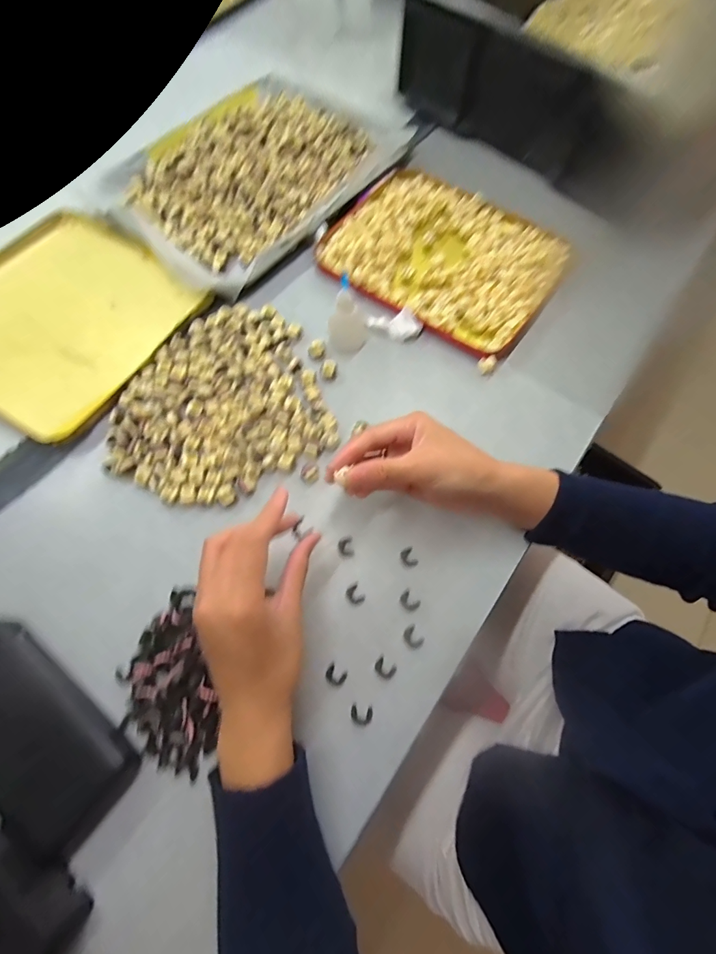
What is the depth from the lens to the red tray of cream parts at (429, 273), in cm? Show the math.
Edge pixels: (351, 208), (540, 311)
True span across the line of sight ≈ 24.8 cm
Span in the image = √((540 − 351)² + (311 − 208)²) = 215 px
Focal length ≈ 410 px
Depth = focal length × true span / span in the image = 410 × 24.8 / 215 = 47.3 cm
